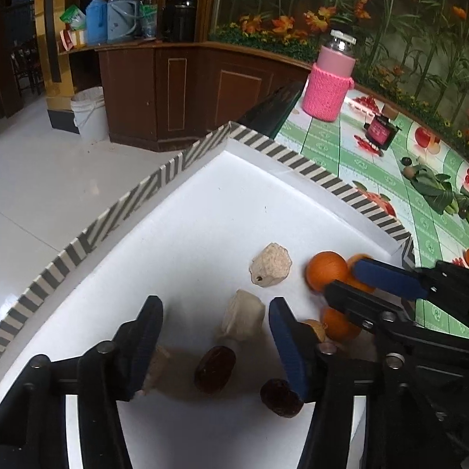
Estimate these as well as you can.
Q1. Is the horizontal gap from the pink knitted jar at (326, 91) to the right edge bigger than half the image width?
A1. no

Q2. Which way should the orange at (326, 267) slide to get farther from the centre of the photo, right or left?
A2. right

